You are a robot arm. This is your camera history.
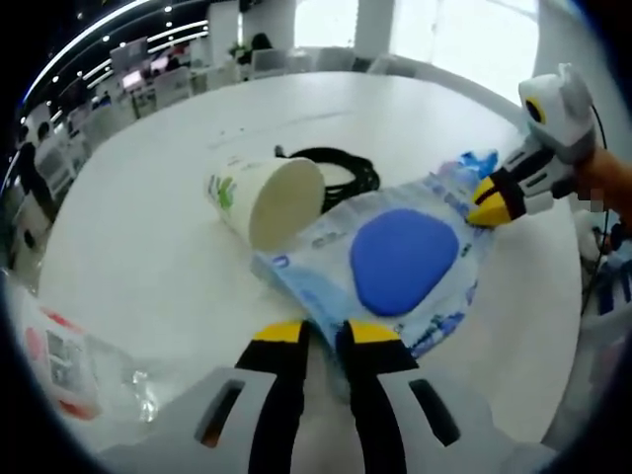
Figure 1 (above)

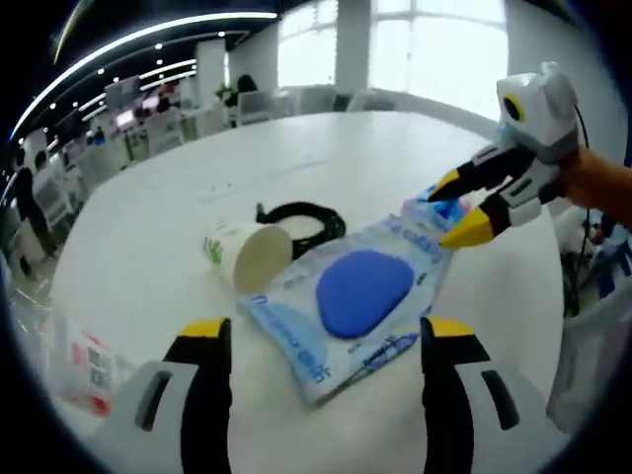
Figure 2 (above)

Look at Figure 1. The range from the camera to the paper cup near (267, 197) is 11.6 centimeters.
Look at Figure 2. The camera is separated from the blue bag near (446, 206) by 28.2 centimeters.
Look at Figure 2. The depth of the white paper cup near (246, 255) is 15.6 centimeters.
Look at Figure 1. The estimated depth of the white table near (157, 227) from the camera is 16.6 centimeters.
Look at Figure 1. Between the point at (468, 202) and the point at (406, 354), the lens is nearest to the point at (406, 354).
